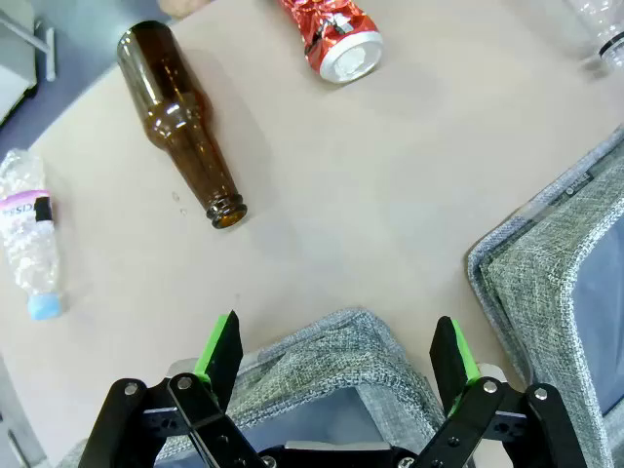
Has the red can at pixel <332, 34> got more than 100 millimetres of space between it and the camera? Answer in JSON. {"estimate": true}
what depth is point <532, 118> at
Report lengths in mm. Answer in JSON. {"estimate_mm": 227}
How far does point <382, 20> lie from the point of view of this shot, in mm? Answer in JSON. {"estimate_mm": 251}
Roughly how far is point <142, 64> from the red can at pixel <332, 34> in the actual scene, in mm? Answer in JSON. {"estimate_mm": 143}
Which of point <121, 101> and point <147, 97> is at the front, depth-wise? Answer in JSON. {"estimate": "point <147, 97>"}
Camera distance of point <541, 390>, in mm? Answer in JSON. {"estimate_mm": 87}
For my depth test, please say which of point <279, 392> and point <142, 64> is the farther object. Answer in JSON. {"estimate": "point <142, 64>"}
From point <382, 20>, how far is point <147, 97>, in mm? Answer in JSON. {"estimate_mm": 196}
